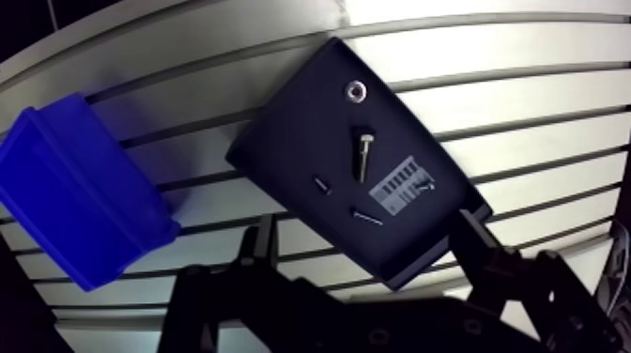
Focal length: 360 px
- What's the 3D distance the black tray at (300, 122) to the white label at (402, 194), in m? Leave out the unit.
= 0.111
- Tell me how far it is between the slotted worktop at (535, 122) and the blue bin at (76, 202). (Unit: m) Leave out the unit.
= 0.470
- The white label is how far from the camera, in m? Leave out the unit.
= 0.314
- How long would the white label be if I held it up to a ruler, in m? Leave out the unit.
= 0.050
